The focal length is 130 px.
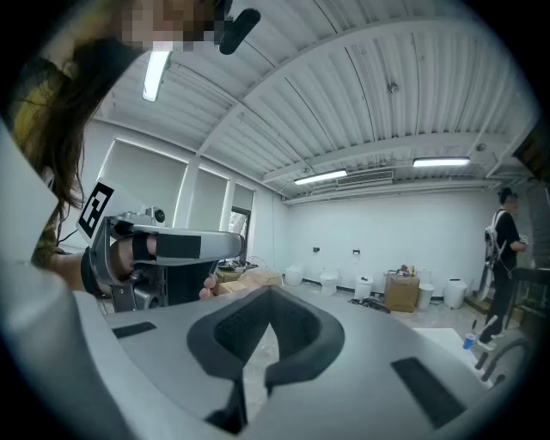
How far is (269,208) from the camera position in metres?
3.831

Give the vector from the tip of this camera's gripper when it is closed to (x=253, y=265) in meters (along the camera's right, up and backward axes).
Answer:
(-0.355, -0.789, -2.366)

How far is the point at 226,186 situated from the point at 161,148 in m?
1.599

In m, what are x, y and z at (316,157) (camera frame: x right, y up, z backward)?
(0.865, 1.266, -2.301)

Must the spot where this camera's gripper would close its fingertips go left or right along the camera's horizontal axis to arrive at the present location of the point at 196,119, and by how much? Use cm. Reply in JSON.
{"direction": "left", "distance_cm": 118.8}

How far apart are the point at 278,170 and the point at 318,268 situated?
287.1cm

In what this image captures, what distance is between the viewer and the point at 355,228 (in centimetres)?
302.8

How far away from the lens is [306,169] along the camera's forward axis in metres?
2.282

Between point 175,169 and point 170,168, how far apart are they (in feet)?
0.335

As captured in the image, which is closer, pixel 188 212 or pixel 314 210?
pixel 188 212

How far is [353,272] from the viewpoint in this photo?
2.852 m

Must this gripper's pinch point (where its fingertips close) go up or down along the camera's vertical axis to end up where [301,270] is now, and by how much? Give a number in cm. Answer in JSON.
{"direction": "down", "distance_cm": 127.6}

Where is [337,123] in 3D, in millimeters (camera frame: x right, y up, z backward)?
(943, 1441, -1492)

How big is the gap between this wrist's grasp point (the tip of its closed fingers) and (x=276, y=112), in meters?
2.108

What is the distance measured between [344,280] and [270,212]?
2796 millimetres

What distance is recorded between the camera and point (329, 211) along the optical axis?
11.726 ft

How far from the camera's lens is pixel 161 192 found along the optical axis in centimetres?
192.1

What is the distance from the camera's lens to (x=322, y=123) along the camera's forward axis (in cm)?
155.3

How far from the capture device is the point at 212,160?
2.555 metres

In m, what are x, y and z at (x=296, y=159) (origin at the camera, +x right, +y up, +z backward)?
(0.495, 1.318, -2.523)

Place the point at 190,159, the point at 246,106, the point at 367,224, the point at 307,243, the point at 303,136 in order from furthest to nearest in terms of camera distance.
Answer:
the point at 307,243, the point at 367,224, the point at 190,159, the point at 303,136, the point at 246,106

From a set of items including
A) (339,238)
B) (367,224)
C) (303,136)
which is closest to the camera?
(303,136)

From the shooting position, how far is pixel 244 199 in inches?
131.90

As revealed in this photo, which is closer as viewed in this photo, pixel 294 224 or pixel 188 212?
pixel 188 212

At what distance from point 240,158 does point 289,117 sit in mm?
1429

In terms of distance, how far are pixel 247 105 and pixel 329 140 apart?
1388mm

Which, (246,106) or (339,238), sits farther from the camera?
(339,238)
